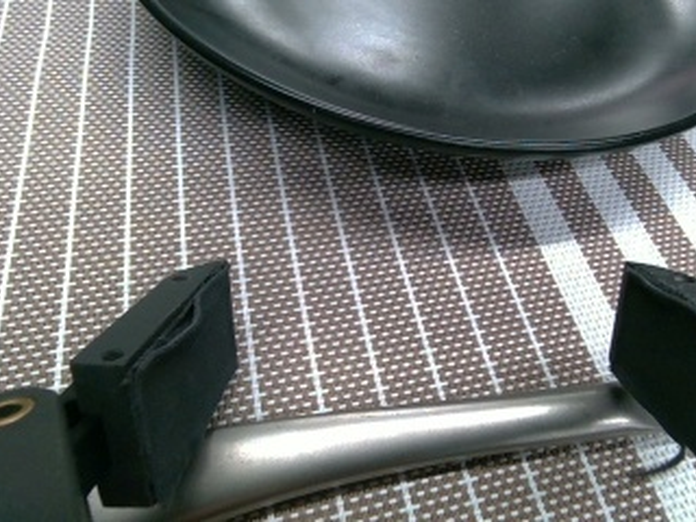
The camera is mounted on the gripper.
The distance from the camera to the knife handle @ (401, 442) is 90 millimetres.
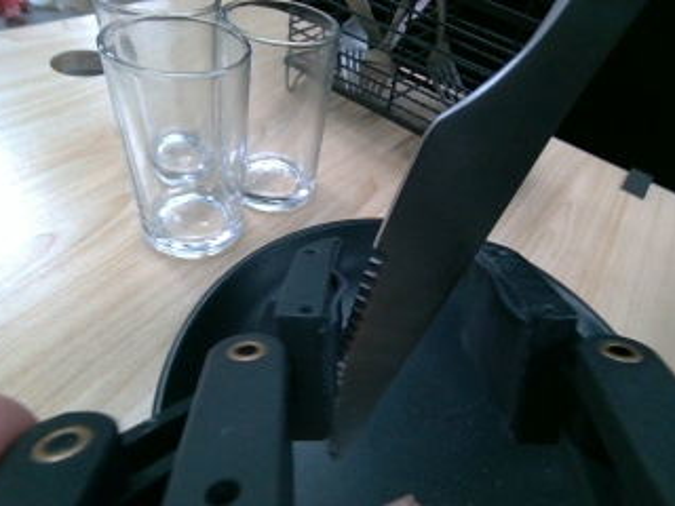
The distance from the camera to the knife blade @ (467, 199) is 78 millimetres.
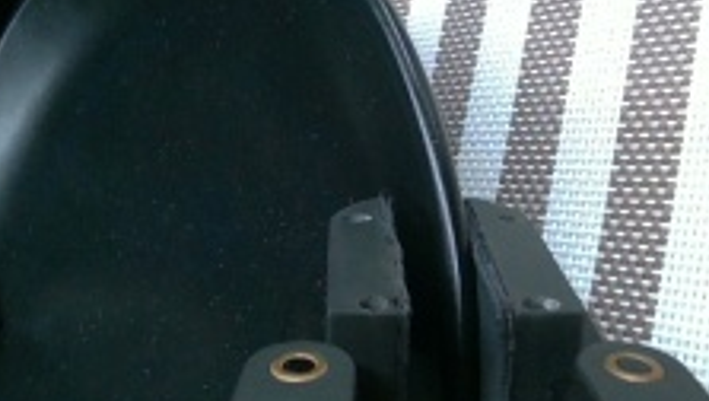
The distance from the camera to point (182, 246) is 179 millimetres.
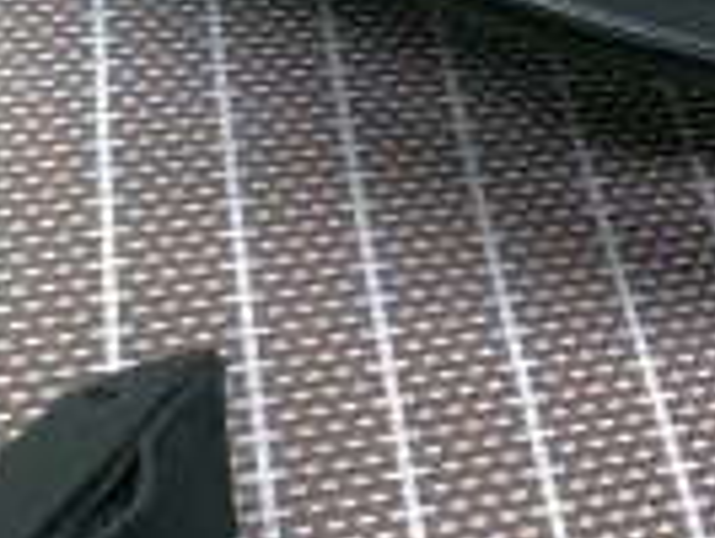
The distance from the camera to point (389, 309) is 120 millimetres.
